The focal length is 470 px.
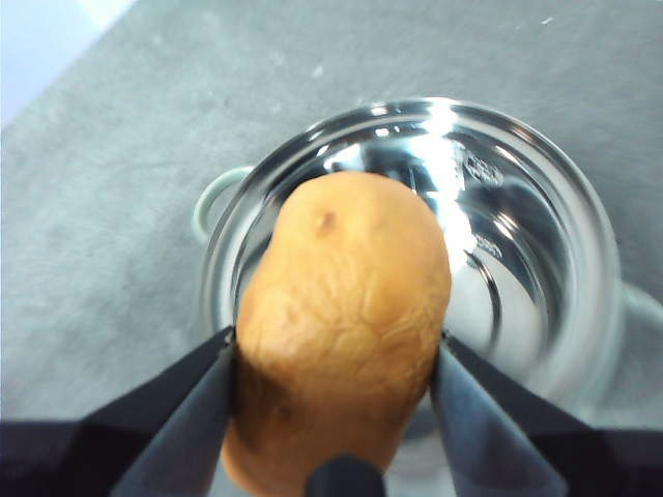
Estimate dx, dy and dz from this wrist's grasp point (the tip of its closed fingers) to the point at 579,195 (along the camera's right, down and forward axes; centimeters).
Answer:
(12.8, -5.7, 12.9)

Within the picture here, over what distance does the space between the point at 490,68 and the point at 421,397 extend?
46.4cm

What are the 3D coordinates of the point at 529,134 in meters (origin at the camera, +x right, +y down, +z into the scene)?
(0.111, -0.066, 0.275)

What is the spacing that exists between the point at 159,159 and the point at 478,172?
412mm

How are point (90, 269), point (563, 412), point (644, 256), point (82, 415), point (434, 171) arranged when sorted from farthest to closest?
1. point (90, 269)
2. point (82, 415)
3. point (644, 256)
4. point (434, 171)
5. point (563, 412)

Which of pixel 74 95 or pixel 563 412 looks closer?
pixel 563 412

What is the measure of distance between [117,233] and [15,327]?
0.468 ft

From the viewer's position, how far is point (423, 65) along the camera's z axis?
0.527 metres

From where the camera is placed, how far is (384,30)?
57.4cm

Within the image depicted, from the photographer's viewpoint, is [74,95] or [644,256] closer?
[644,256]

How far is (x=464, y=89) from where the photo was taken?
0.493 m

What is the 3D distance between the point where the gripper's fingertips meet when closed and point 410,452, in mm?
133

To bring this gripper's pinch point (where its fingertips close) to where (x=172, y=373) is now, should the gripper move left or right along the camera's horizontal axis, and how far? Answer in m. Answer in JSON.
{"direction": "left", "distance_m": 0.036}

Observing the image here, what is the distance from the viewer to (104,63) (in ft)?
2.320

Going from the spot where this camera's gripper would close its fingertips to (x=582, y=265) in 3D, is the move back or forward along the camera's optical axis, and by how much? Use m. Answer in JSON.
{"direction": "forward", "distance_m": 0.118}

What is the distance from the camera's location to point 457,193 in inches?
12.62

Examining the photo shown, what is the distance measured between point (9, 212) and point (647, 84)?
0.730 m

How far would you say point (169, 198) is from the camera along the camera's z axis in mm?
532

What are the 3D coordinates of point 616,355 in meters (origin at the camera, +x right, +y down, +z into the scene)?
(0.197, 0.078, 0.335)

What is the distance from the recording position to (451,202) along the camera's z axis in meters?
0.328

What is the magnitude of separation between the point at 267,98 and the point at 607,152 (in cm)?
37.2

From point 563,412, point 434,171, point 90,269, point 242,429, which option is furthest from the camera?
point 90,269

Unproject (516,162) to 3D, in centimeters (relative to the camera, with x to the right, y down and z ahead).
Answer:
(10.5, -5.1, 27.9)

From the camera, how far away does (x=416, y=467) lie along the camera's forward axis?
0.221 m

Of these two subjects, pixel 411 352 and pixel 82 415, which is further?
pixel 82 415

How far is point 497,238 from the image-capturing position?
32.5 centimetres

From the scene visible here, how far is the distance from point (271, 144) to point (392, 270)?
0.452 metres
